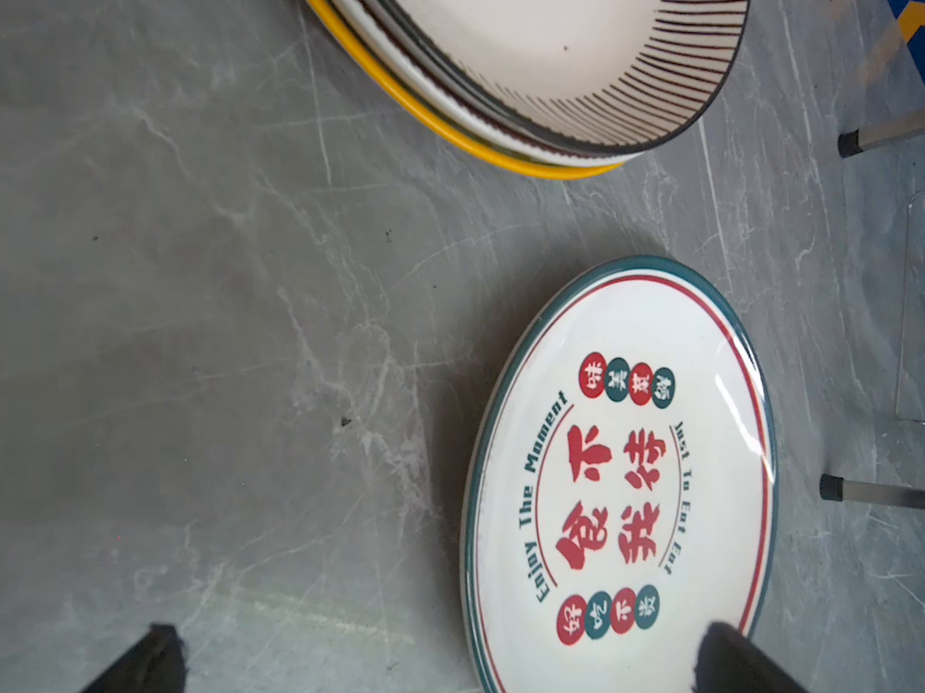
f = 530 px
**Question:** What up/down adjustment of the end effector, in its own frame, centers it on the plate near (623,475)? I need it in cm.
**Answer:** 6.0 cm down

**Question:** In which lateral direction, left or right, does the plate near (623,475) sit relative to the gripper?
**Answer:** right

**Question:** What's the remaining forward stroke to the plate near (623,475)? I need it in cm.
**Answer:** 12.1 cm

